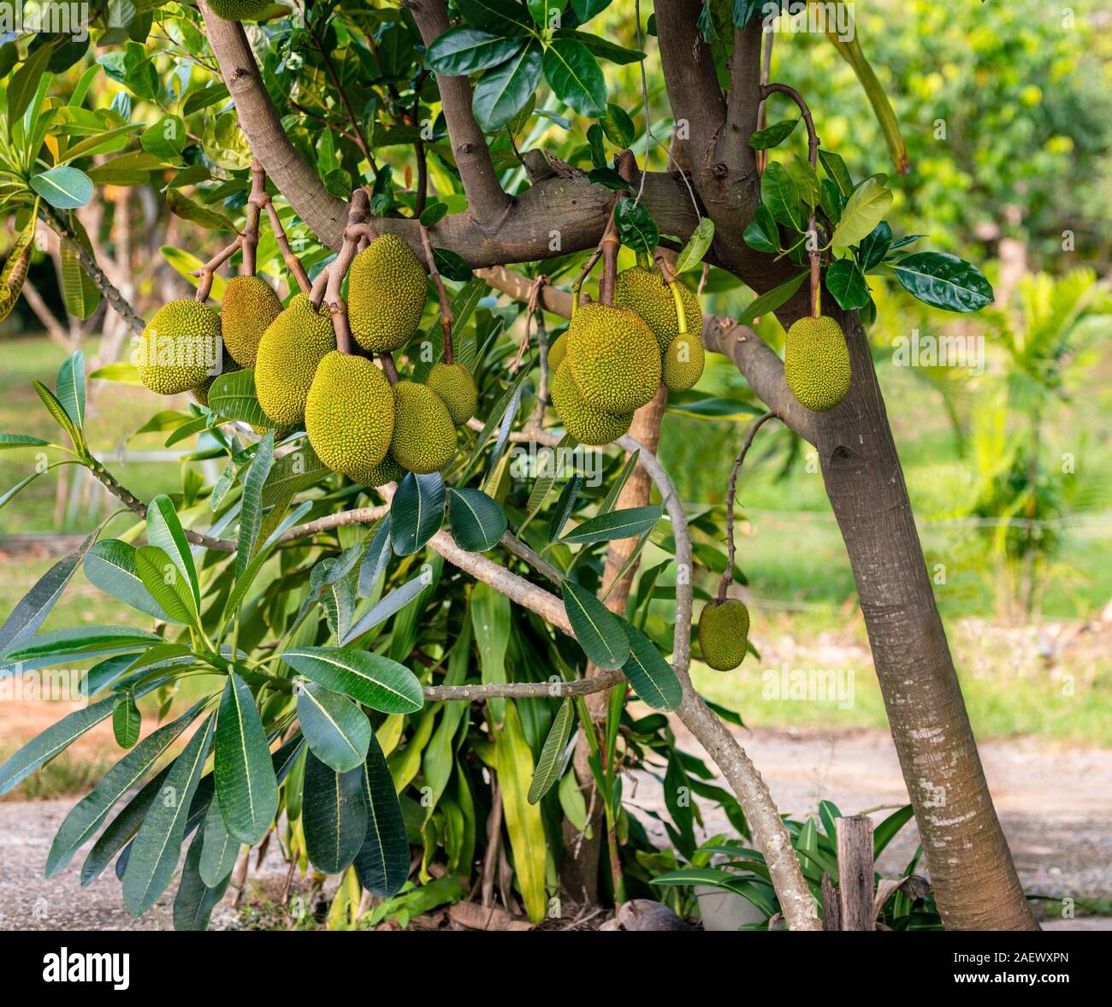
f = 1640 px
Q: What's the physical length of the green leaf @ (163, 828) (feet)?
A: 1.5 ft.
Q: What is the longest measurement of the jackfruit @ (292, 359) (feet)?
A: 0.8 ft.
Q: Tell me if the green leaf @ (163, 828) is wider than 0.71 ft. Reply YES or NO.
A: NO.
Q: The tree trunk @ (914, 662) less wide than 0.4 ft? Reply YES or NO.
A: NO.
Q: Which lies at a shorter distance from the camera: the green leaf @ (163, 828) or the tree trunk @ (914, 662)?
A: The green leaf.
